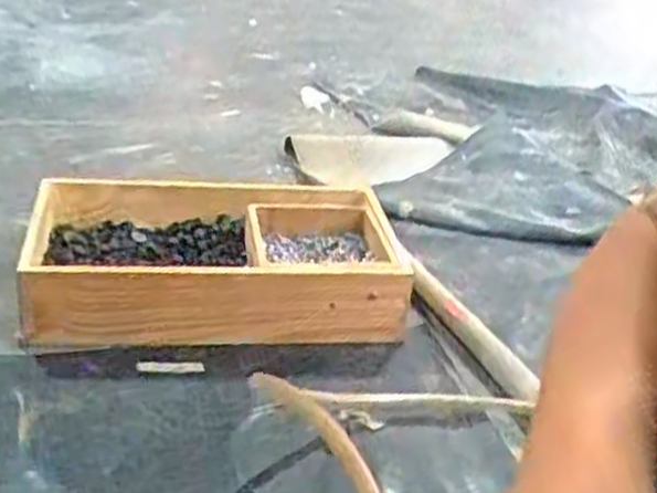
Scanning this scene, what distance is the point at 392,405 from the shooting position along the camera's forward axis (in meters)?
0.750

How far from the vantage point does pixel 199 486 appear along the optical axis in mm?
645

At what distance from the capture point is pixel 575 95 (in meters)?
1.571

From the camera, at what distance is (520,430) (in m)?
0.753

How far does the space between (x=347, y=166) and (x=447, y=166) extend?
14.8 centimetres

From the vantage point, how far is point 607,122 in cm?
144.2

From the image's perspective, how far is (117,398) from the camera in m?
0.731

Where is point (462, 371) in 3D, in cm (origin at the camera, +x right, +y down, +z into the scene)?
(12.8, 12.0, 82.6)

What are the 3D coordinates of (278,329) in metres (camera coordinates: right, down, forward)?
(-0.048, 0.081, 0.833)

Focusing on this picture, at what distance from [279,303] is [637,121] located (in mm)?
880

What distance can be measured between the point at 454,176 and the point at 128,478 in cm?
73.3

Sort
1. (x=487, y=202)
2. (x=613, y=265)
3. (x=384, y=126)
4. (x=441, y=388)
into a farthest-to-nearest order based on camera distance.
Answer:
(x=384, y=126) → (x=487, y=202) → (x=441, y=388) → (x=613, y=265)

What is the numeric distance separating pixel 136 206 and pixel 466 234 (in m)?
0.427

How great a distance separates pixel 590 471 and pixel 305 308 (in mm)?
562

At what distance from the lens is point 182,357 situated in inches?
31.52

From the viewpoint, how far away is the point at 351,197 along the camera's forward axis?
38.68 inches

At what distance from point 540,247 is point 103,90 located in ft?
2.553

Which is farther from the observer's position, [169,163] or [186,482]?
[169,163]

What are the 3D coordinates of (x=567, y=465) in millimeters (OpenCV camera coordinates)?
(76, 70, 275)

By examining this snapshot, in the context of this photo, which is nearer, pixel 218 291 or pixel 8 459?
pixel 8 459

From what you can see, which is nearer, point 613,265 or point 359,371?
point 613,265

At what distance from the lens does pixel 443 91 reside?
1.596 m

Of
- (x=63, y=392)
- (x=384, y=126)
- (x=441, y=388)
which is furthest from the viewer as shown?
(x=384, y=126)
